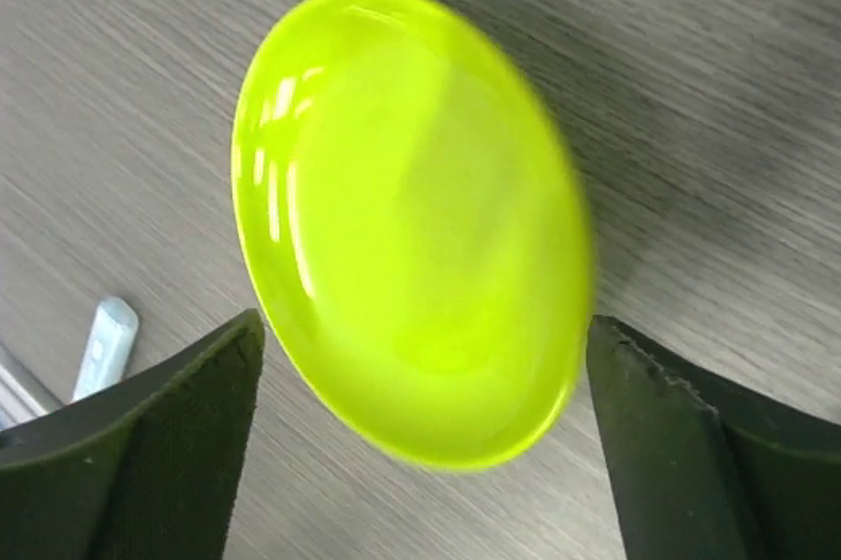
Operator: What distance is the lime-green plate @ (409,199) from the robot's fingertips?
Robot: That's about 62 mm.
